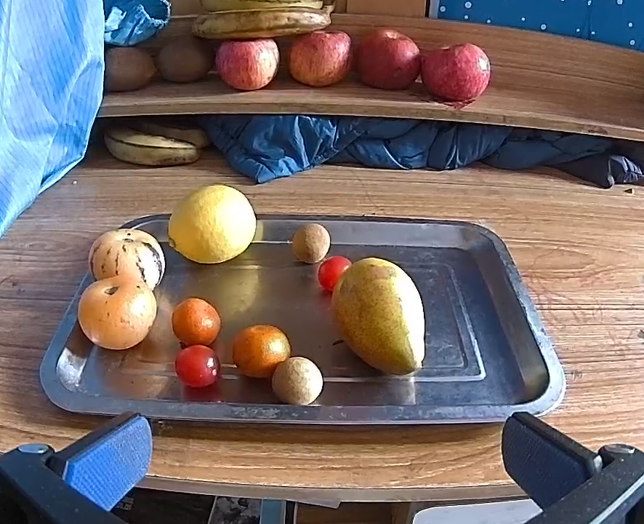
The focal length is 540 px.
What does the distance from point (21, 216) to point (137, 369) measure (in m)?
0.243

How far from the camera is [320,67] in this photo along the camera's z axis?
1.663 feet

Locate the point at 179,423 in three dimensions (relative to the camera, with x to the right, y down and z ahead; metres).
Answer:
(-0.075, 0.083, 0.269)

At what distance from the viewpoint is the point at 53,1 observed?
0.437 meters

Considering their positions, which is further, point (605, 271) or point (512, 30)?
point (512, 30)

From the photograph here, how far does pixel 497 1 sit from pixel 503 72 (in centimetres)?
8.2

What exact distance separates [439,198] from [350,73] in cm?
18.1

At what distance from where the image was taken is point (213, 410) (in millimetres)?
261

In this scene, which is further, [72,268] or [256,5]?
[256,5]

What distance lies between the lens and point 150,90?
0.525 metres

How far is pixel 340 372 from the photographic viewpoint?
30.4 centimetres

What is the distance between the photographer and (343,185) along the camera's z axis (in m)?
0.496

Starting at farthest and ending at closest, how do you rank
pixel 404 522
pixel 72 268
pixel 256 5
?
pixel 256 5, pixel 72 268, pixel 404 522

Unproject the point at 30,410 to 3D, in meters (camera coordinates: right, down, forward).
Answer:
(-0.164, 0.082, 0.266)

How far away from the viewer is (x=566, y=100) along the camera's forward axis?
21.26 inches

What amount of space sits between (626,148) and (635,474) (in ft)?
1.785

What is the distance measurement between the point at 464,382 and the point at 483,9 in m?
0.431

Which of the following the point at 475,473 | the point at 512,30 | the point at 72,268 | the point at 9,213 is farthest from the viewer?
the point at 512,30

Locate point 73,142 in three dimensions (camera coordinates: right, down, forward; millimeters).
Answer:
(-251, -123, 504)

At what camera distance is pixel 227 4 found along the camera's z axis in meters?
0.495

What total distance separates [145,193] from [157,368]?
22.8 cm

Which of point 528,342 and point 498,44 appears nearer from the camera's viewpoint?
point 528,342

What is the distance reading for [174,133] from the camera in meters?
0.535
